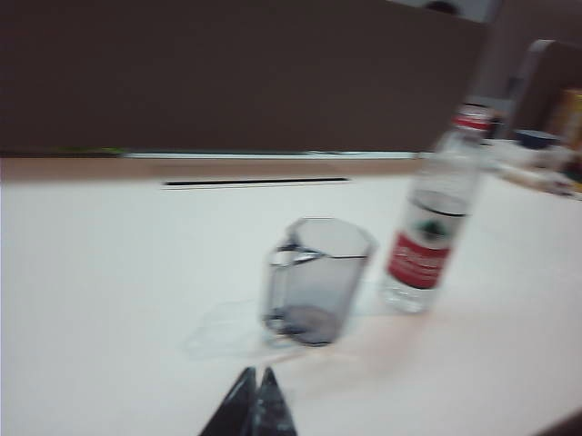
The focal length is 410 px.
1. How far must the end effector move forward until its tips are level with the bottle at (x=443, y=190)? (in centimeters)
Approx. 31.5 centimeters
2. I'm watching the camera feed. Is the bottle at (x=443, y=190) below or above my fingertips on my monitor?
Above
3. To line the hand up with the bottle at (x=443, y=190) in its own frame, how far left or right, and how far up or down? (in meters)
Right 0.152 meters, down 0.097 meters
